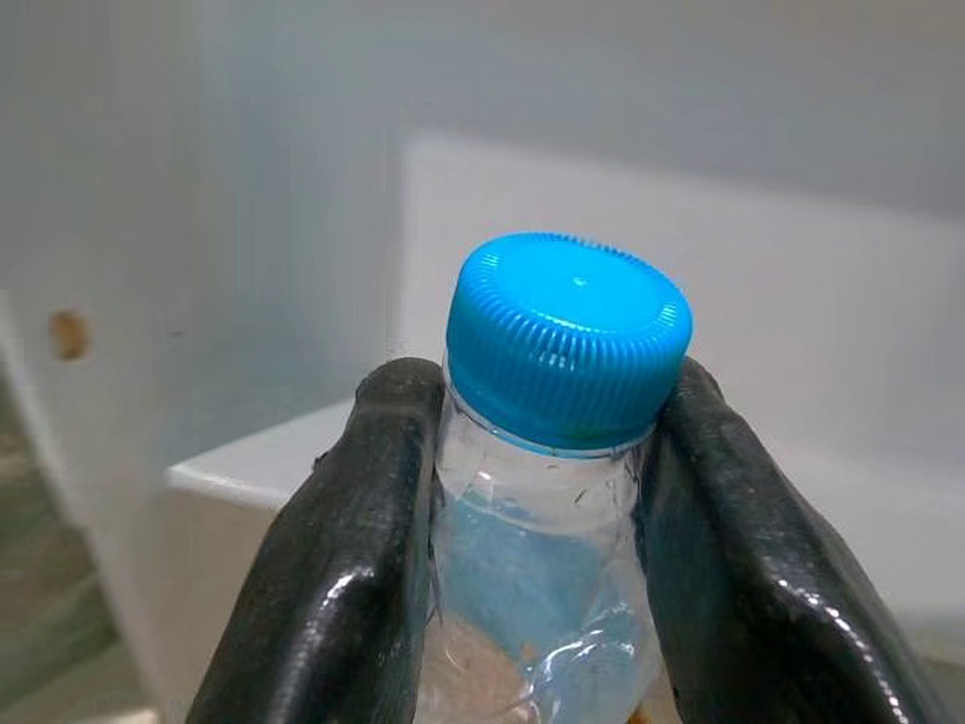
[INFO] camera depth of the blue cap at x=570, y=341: 6.8 centimetres.
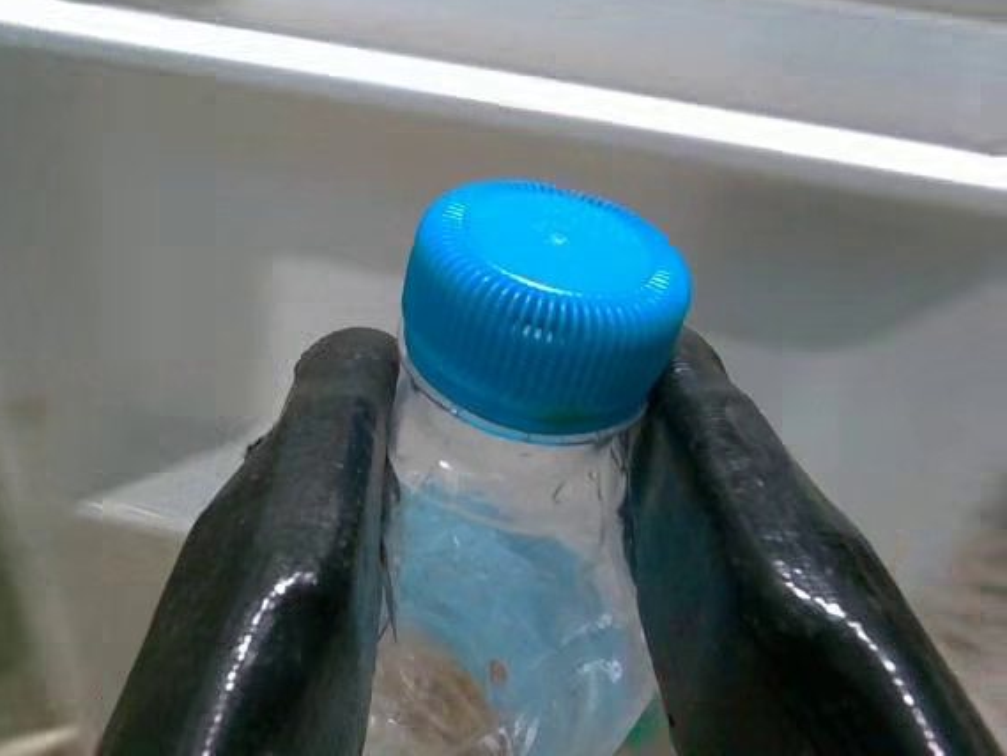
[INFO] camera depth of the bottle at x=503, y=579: 9.1 centimetres.
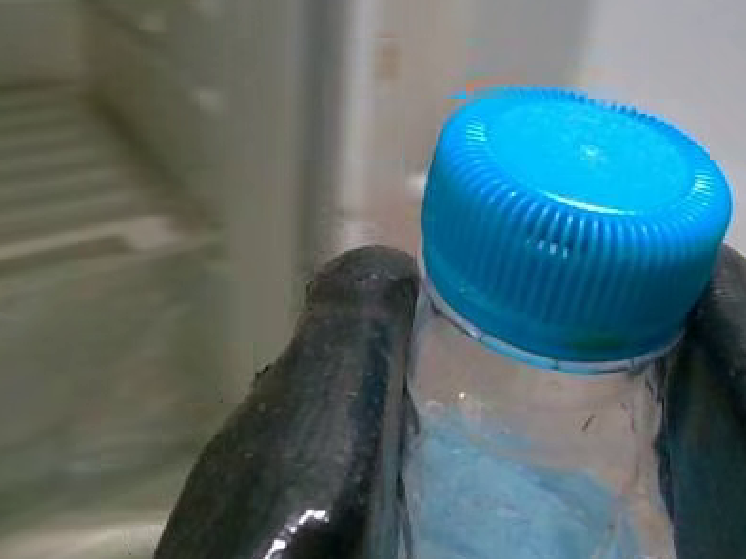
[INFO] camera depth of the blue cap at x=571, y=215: 6.9 centimetres.
